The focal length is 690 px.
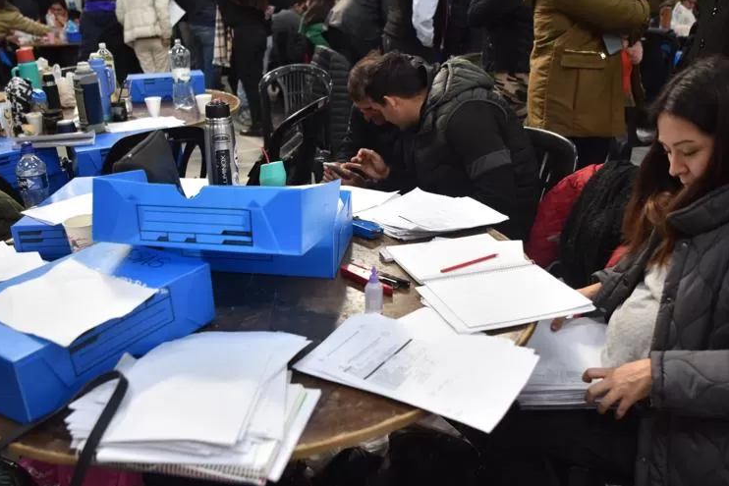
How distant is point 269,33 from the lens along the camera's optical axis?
6.02 metres

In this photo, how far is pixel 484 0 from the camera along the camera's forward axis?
12.3 ft

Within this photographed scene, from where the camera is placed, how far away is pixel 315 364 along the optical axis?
1259 mm

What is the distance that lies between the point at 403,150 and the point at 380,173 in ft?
0.38

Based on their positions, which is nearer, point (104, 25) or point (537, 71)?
point (537, 71)

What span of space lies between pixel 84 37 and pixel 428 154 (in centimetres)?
497

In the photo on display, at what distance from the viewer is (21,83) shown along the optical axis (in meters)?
3.27

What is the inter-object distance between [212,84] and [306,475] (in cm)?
536

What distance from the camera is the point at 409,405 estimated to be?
117cm

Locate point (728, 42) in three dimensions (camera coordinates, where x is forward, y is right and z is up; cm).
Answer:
(252, 131, 72)

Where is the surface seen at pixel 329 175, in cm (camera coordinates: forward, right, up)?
(254, -13, 25)

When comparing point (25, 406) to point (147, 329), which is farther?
point (147, 329)

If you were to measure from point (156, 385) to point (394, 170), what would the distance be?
1.62 m

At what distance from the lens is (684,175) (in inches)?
56.4

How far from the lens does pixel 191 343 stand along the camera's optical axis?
4.25ft

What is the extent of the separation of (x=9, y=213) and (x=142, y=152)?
0.70 meters

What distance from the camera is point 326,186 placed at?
4.76 feet

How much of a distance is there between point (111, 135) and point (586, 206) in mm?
2066

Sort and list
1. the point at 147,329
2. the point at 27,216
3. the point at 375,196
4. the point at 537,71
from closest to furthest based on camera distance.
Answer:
1. the point at 147,329
2. the point at 27,216
3. the point at 375,196
4. the point at 537,71

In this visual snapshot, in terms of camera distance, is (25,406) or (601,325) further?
(601,325)

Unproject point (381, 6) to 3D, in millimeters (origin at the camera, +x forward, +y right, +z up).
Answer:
(5134, 126, 1748)

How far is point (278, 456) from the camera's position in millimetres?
1033

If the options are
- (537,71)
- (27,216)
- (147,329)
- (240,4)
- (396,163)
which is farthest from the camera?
(240,4)
